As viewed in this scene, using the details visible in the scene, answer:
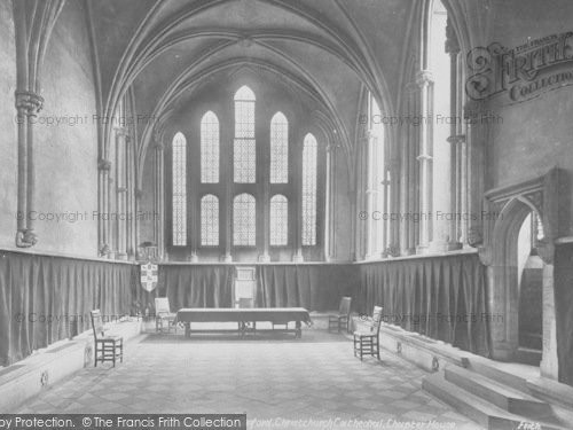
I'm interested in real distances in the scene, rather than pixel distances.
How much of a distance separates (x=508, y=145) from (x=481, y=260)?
6.66 ft

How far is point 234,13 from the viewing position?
1790 cm

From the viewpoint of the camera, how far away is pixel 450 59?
1122cm

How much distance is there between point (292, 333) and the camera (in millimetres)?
17864

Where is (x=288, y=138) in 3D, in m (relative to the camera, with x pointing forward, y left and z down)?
(22.35, -0.07, -3.15)

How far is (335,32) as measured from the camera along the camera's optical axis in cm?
1632

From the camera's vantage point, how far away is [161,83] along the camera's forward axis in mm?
20121

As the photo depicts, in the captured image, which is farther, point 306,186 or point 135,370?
point 306,186

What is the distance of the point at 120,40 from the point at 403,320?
35.1ft

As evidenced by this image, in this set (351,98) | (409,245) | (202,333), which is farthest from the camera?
(351,98)

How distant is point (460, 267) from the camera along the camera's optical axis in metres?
10.6

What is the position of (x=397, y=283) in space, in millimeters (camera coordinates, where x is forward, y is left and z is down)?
(14804, -2998, 1866)

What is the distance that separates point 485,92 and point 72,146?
922cm

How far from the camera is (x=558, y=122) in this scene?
25.4 ft

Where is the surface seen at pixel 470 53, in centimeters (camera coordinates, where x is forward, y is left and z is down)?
(990, -333, -293)

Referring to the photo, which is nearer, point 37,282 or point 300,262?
point 37,282

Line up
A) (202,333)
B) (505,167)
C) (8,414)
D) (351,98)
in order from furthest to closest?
(351,98) → (202,333) → (505,167) → (8,414)

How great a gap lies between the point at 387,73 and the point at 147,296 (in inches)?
456

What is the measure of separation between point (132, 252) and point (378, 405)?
13.3 meters

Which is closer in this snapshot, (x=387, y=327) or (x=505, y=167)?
(x=505, y=167)

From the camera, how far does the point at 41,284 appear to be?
1028cm

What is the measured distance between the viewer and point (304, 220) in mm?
22482

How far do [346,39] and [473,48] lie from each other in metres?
6.98
